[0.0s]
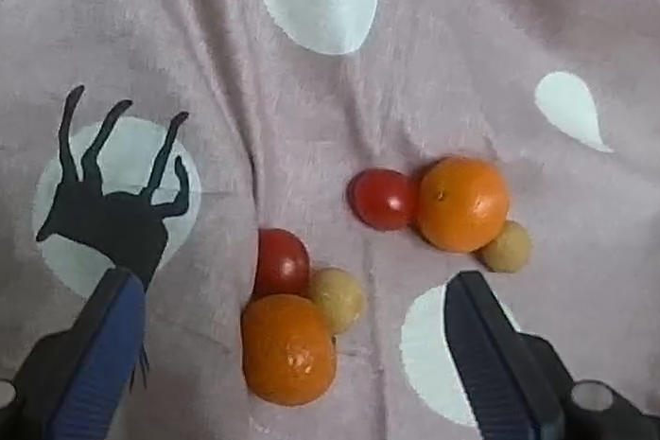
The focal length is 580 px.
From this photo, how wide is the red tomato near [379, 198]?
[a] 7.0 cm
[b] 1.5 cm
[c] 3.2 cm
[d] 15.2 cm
[c]
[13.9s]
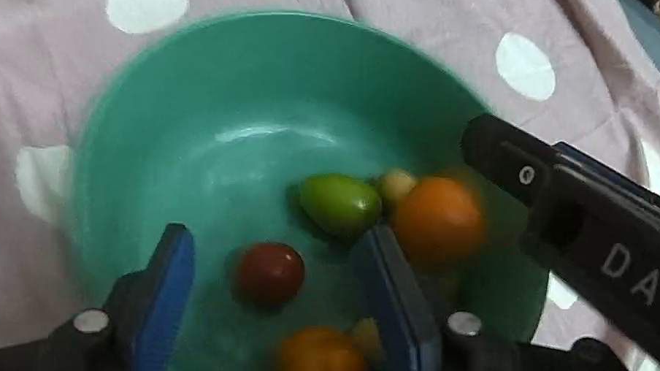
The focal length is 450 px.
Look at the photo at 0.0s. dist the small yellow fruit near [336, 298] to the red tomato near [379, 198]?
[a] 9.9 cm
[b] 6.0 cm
[b]
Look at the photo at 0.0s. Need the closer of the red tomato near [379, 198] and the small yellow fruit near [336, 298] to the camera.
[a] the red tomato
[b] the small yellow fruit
[b]
